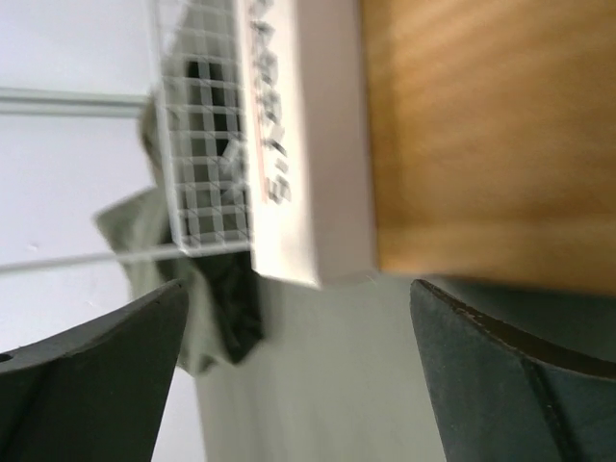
Q: Any idea how far the surface at (573, 367) is from the surface at (330, 56)?
A: 0.035 m
B: 0.018 m
C: 0.131 m
D: 0.068 m
A: C
Q: How do the surface at (330, 56) and the surface at (71, 46) compare, which is closer to the camera?
A: the surface at (330, 56)
B: the surface at (71, 46)
A: A
Q: Judging from the image, how far is the surface at (131, 19) from the surface at (420, 317)?
A: 0.457 m
B: 0.311 m
A: A
Q: Give me the depth of the surface at (420, 317).
A: 0.295 m
B: 0.135 m
C: 0.200 m
D: 0.092 m
A: B
Q: distance camera the surface at (582, 234)
A: 0.047 m
B: 0.096 m
C: 0.023 m
A: B
